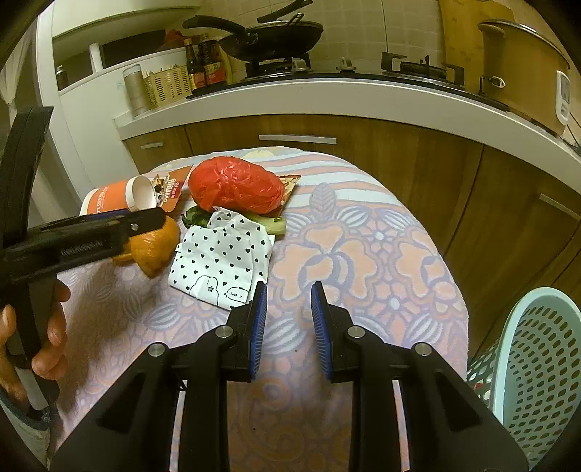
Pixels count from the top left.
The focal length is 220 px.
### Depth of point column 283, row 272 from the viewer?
Roughly 6.9 inches.

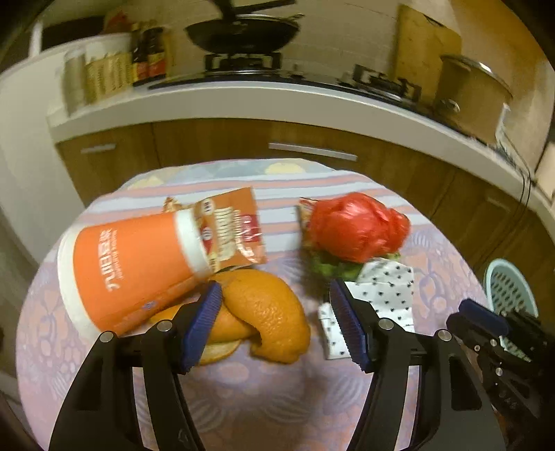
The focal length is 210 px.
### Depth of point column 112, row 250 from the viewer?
Roughly 4.2 inches.

